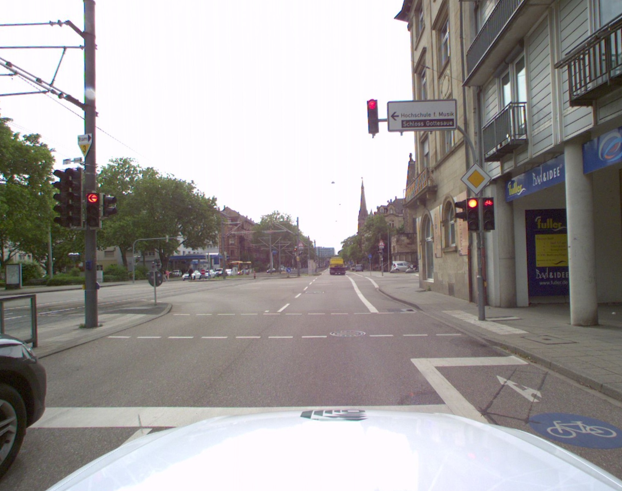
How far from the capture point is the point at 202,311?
13251mm

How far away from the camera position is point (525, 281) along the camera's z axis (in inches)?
467

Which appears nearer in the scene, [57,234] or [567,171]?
[567,171]

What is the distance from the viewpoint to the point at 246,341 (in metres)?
7.59

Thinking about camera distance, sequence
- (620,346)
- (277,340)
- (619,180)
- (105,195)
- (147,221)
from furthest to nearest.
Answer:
(147,221) > (619,180) > (105,195) > (277,340) > (620,346)

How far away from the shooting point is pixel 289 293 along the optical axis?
2125 cm

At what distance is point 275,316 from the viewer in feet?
37.8

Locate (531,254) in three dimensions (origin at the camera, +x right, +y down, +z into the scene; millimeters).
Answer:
(6821, 277, 11964)

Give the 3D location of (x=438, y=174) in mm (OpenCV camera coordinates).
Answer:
(5577, -3052, 17176)

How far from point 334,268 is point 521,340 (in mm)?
52786

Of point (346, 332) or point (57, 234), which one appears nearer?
point (346, 332)

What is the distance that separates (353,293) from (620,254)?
40.0 feet

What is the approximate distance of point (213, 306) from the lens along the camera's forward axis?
48.5ft

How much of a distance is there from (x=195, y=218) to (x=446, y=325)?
71.7m

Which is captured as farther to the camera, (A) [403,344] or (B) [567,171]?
(B) [567,171]

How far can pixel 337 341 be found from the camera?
24.8 ft

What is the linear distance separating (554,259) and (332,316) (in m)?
7.07

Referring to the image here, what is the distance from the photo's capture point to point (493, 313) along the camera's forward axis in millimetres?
10774

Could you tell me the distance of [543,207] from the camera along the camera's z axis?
1195 cm

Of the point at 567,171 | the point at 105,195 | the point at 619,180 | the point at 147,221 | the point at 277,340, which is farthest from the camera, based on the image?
the point at 147,221

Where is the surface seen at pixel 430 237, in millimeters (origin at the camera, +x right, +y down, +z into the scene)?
(6058, -371, 19760)

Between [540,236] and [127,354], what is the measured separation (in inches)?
459

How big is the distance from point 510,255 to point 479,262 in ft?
3.42
